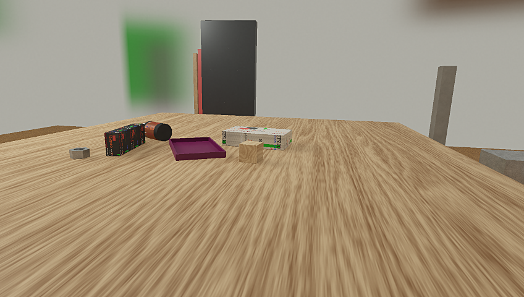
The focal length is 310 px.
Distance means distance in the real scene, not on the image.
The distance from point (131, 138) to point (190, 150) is 13.6 centimetres.
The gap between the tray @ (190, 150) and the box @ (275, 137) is 2.1 centimetres.
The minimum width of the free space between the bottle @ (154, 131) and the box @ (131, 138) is 2.3 centimetres.
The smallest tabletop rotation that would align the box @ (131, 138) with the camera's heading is 0 deg.
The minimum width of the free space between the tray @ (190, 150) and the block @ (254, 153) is 4.0 centimetres.
